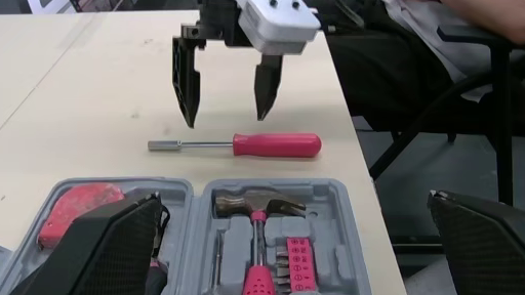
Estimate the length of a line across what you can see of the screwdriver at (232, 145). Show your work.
Real size ≈ 17.2 cm
Opposite edges: (148, 145), (321, 145)
Size in the image = 321 - 148 = 173 px
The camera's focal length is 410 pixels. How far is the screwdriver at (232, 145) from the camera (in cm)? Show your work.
Depth = focal length × real size / size in the image = 410 × 17.2 / 173 = 40.8 cm
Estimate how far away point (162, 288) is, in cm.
26.4
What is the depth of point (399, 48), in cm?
95.0
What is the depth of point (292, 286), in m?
0.266
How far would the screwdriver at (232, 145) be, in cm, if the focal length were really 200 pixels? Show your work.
Depth = focal length × real size / size in the image = 200 × 17.2 / 173 = 19.9 cm
